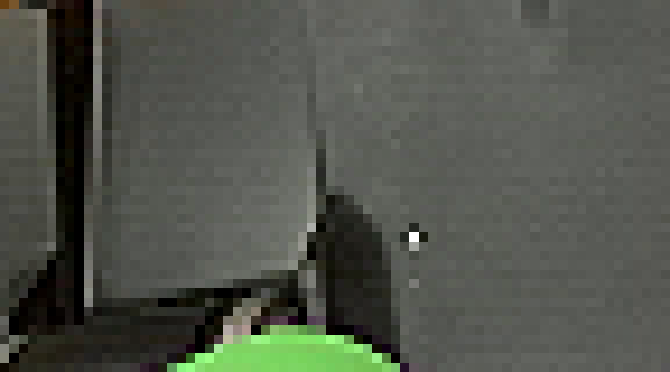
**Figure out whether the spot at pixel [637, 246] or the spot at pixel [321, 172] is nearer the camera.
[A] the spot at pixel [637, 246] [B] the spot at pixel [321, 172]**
[A] the spot at pixel [637, 246]

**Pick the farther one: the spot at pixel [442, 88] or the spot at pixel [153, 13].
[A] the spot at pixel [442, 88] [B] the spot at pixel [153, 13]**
[B] the spot at pixel [153, 13]

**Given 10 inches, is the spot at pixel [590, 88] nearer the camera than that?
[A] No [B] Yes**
[A] No

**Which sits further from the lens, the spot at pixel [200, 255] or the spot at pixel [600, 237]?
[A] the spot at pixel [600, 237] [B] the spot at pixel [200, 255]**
[B] the spot at pixel [200, 255]

